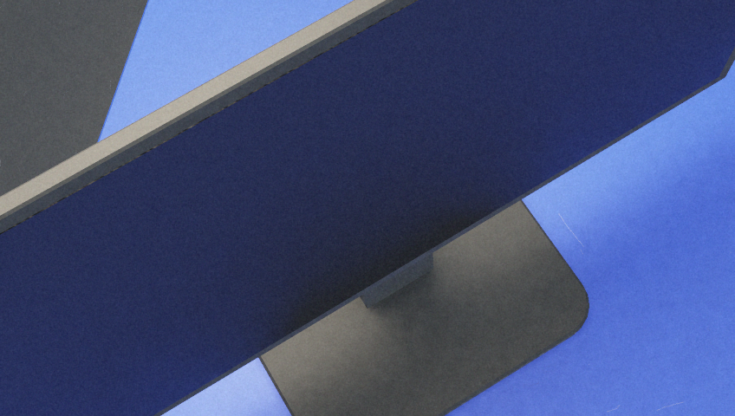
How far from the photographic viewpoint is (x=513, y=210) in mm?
746

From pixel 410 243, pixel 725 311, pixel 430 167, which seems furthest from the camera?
pixel 725 311

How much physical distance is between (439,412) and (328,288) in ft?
0.484

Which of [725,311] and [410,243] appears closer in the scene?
[410,243]

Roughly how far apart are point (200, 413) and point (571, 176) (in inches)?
12.49

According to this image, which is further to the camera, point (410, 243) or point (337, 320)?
point (337, 320)

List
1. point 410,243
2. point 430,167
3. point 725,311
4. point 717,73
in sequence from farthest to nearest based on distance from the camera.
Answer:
point 725,311 → point 717,73 → point 410,243 → point 430,167

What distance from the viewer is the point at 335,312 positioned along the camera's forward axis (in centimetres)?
72.8

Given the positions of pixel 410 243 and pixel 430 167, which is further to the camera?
pixel 410 243

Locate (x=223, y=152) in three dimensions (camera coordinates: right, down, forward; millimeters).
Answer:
(-55, -21, 396)

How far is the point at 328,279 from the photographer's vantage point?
1.945ft

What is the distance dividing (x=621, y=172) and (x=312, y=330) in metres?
0.254

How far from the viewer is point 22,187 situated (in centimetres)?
35.4

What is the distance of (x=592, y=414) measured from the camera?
2.300ft

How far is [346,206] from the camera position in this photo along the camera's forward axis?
20.21 inches

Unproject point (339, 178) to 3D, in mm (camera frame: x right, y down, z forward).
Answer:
(-13, -14, 479)

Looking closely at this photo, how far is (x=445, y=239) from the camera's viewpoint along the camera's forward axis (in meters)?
0.653

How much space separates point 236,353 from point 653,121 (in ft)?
1.199

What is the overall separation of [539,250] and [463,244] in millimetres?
54

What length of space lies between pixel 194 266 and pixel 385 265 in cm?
18.2

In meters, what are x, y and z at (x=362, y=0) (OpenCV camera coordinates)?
(-0.002, -0.074, 0.371)

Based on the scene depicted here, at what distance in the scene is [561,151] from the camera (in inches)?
24.83

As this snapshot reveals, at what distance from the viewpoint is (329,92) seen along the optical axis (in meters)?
0.403
